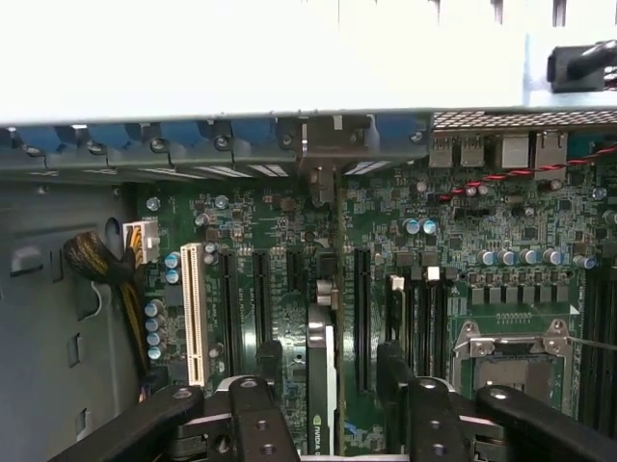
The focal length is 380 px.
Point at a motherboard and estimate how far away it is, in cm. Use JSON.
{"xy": [450, 257], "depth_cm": 23.2}
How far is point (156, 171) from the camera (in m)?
0.151
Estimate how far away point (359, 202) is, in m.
0.229
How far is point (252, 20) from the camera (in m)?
0.076
